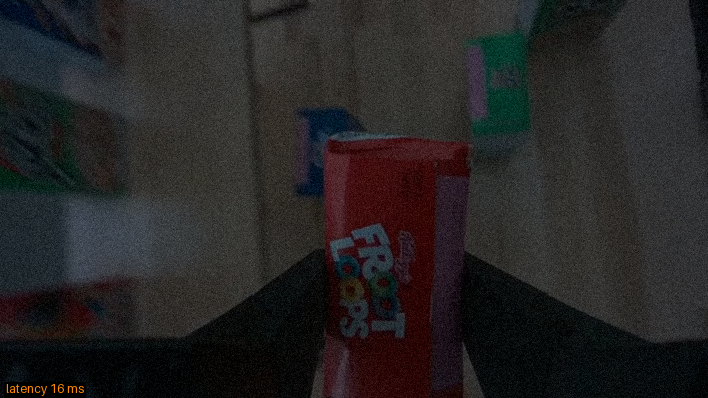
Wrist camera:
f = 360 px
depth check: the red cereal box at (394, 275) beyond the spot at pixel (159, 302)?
no
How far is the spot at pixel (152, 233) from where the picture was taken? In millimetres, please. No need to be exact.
296
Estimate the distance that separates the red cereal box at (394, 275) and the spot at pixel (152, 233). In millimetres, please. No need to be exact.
274
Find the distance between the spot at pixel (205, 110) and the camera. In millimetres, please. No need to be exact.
287
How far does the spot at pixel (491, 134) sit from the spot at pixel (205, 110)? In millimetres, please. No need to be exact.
222
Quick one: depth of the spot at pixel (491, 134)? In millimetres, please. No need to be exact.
257
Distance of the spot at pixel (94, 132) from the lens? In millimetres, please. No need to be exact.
281
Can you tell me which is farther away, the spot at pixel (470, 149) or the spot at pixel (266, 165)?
spot at pixel (266, 165)
